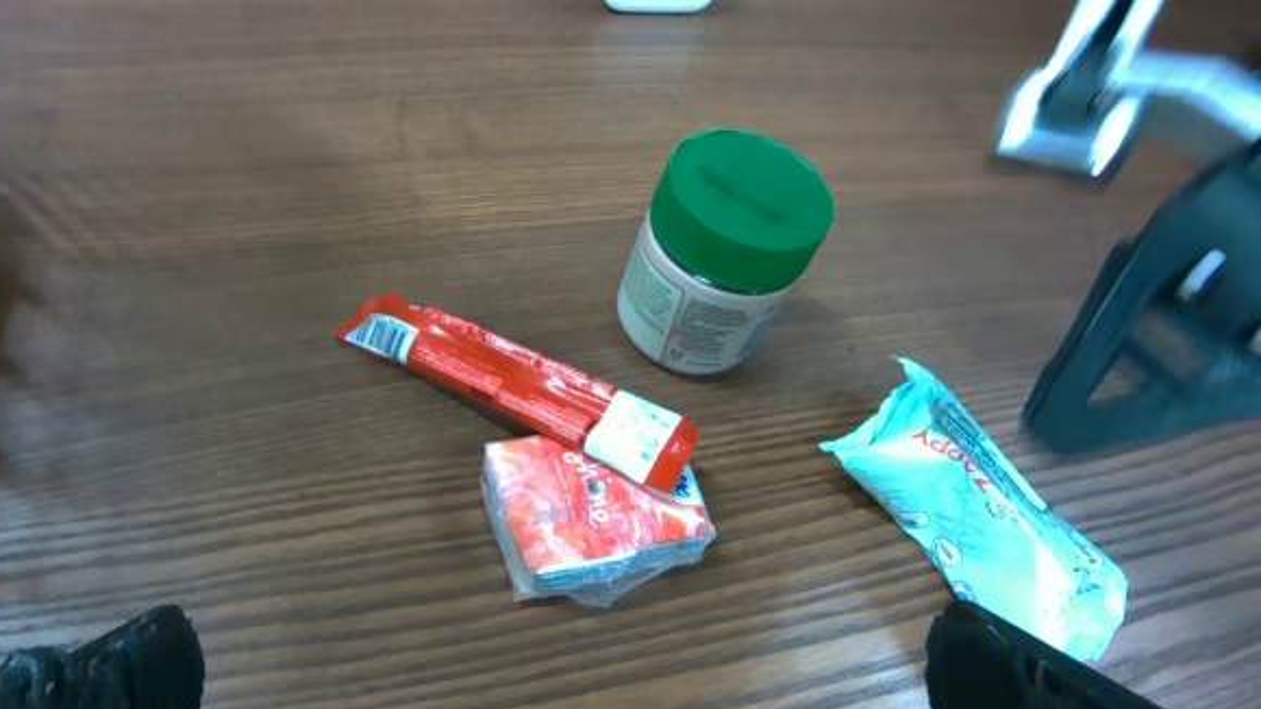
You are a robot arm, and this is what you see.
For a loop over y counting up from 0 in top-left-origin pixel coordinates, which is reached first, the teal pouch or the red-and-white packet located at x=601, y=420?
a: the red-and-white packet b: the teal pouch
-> a
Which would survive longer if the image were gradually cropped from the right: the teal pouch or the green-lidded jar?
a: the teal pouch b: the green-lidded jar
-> b
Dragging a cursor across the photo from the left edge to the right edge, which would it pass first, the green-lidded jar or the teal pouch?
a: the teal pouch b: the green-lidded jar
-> b
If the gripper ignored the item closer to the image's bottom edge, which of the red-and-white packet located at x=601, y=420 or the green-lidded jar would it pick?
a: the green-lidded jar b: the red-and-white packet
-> a
